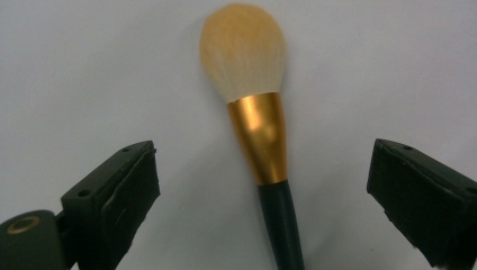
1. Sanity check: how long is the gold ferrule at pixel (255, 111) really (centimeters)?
4.5 centimeters
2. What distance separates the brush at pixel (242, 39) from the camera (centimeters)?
11.8 centimeters
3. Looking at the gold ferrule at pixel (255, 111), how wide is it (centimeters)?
2.3 centimeters
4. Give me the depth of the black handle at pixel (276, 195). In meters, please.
0.125 meters
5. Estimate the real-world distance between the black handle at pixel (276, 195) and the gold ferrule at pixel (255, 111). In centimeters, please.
4.4 centimeters
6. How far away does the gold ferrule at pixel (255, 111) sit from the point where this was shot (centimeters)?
12.3 centimeters
